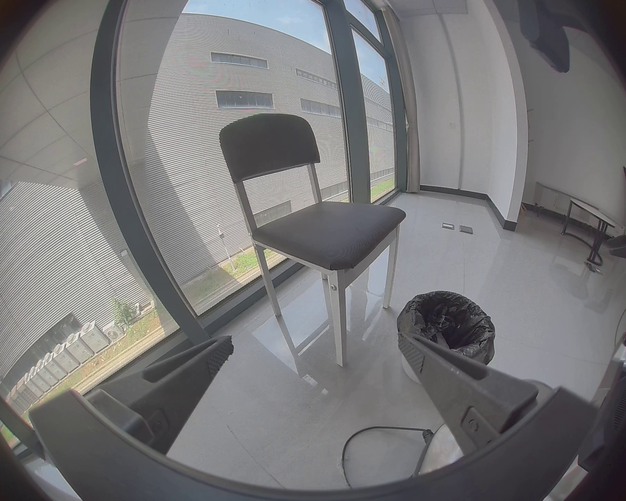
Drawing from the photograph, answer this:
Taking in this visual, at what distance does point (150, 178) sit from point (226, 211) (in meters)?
0.343

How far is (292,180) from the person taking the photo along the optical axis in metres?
0.992

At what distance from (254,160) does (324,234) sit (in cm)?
32.2

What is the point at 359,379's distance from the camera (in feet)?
1.624

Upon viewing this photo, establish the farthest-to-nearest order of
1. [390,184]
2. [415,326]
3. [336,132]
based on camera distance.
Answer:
1. [390,184]
2. [336,132]
3. [415,326]

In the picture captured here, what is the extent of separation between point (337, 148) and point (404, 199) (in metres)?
1.382

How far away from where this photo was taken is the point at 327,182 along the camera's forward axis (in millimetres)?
1254

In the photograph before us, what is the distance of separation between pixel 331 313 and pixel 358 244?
1.599 feet

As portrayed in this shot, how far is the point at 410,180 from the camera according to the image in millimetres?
2352

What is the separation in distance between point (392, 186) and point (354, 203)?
7.184 feet

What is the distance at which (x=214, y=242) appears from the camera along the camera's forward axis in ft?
2.367

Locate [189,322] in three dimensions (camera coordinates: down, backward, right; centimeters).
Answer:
(26.0, -53.3, -44.6)

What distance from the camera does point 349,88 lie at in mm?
1047

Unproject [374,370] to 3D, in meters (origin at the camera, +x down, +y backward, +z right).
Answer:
(0.402, -0.510, 0.206)

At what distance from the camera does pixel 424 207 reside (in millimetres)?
1836

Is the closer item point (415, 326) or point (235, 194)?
point (415, 326)

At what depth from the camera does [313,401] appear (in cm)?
44.8

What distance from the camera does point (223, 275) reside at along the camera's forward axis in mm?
793

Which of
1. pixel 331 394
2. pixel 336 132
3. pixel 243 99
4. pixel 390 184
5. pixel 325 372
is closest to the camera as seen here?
pixel 331 394

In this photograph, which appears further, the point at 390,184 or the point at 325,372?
the point at 390,184

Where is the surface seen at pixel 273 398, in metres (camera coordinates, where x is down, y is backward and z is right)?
(0.475, -0.462, -0.125)

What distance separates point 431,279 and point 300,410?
86.1 cm

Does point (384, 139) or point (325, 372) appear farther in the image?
point (384, 139)
